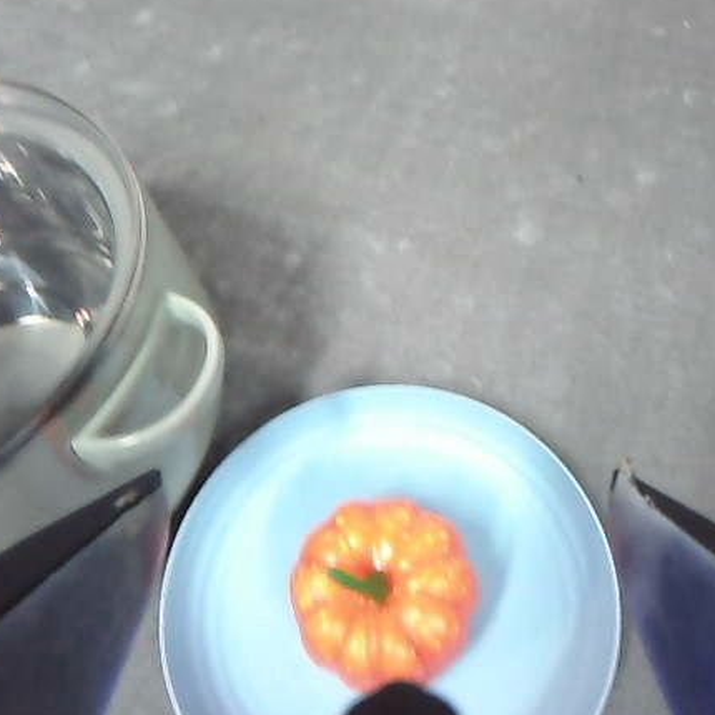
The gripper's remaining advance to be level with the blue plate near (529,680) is 14 centimeters.
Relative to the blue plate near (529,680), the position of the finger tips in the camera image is higher.
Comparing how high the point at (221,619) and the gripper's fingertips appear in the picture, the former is lower.
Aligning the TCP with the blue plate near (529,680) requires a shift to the right.
